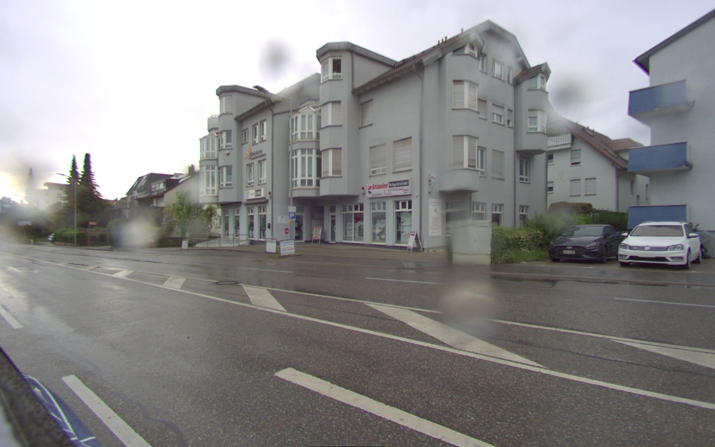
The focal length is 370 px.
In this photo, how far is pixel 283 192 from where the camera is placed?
25.5 meters

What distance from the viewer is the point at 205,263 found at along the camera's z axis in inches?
704

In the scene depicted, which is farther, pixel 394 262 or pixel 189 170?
pixel 189 170

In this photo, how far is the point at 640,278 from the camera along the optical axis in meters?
11.5

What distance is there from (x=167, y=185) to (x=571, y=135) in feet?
174

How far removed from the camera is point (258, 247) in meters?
27.1

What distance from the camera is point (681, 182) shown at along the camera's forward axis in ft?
55.3

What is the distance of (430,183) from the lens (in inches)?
751

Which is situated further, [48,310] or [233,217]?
[233,217]

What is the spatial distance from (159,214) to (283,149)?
86.6 feet

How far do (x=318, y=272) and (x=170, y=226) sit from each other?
37.6 metres

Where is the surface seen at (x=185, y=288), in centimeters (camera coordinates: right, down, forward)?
(-434, 168, 968)

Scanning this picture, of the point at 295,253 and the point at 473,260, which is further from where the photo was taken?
the point at 295,253

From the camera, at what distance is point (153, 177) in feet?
225

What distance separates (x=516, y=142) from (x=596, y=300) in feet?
46.3

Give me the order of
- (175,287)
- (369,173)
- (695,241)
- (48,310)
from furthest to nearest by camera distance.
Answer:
1. (369,173)
2. (695,241)
3. (175,287)
4. (48,310)

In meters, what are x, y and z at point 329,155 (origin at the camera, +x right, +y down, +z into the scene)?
(-1.38, -3.93, 22.70)

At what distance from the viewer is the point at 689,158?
52.9 feet

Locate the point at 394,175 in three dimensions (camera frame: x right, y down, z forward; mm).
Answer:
(2369, -2532, 20539)

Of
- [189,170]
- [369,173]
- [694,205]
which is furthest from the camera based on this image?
[189,170]

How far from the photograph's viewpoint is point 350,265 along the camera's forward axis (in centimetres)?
1494

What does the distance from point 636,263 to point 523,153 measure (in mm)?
14521

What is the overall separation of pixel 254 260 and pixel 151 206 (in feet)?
172
